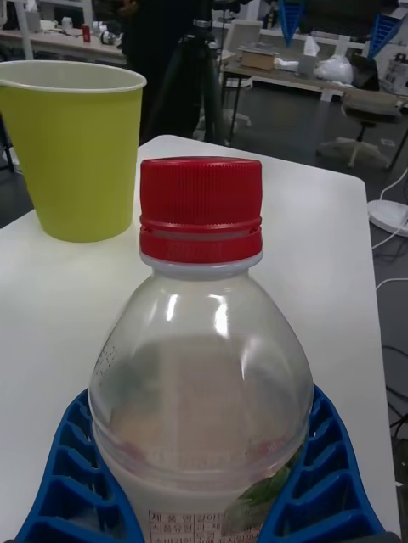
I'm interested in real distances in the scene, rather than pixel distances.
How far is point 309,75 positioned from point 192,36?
1.646 metres

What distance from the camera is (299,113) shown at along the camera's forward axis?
4.765 meters

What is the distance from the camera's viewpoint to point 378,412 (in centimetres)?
35.9

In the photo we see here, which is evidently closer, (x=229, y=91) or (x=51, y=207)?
(x=51, y=207)

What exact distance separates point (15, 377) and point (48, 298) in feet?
0.394

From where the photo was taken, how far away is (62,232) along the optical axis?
527 mm

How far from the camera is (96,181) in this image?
477 millimetres

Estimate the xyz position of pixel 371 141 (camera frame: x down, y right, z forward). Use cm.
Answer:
(-158.4, 201.6, 396.6)

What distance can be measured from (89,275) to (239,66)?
252.9cm

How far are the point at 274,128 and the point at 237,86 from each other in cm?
84.4

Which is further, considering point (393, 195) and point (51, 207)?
point (393, 195)

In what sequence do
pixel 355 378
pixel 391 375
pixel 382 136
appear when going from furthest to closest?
pixel 382 136
pixel 391 375
pixel 355 378

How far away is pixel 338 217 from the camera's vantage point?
709 millimetres

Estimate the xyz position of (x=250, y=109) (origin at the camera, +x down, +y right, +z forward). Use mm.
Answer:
(-2294, 668, 4655)

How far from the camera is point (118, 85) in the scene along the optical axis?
0.532 metres

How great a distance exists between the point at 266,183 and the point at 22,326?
0.622 meters

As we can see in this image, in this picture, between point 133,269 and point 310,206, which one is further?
point 310,206

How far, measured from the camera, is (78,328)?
40.4 cm

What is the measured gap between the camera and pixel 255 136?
3.717m

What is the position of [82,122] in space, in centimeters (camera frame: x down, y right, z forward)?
(-18.7, -14.9, 41.1)

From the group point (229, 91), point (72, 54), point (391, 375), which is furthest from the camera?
point (229, 91)

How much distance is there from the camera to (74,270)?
48.8 cm

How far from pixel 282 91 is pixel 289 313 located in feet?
21.704
